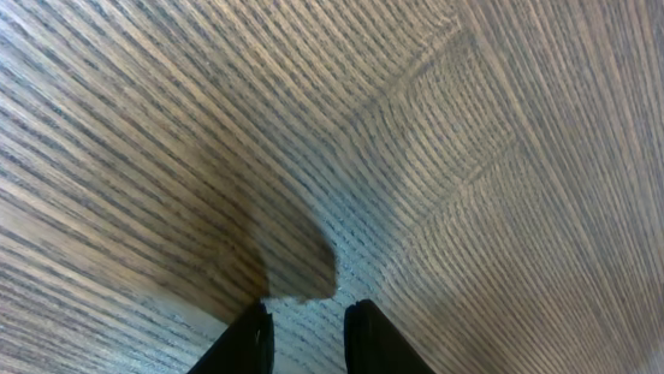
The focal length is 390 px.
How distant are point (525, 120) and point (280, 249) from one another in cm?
7.4

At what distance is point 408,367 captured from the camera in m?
0.063

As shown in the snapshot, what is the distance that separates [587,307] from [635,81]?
91mm

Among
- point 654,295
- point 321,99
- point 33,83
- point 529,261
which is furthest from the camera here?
point 654,295

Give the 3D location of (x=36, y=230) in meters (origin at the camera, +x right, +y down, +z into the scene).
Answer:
(-0.055, 0.008, 0.069)

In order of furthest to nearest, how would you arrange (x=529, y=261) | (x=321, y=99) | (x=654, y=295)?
(x=654, y=295)
(x=529, y=261)
(x=321, y=99)

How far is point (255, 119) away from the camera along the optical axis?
0.078 m

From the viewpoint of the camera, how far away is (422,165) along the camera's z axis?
0.100 m

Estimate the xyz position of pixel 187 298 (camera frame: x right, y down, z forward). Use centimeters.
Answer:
(-3.3, 2.5, 8.7)

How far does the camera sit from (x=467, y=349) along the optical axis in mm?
138

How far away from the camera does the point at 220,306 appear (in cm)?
9.1

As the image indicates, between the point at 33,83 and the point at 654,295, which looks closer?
the point at 33,83

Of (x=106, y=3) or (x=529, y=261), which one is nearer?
(x=106, y=3)

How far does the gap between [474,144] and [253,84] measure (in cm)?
6.1

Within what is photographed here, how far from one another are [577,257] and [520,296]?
27mm

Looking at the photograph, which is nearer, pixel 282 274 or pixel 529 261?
pixel 282 274

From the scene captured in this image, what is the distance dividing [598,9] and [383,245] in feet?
0.275

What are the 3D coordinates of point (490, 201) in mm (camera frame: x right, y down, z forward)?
(45, 4, 114)

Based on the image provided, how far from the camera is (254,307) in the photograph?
0.287 ft

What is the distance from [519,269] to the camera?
133 mm

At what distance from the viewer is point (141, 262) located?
0.080 meters

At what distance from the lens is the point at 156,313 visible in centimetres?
8.6

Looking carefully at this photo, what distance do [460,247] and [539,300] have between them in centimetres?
5.3
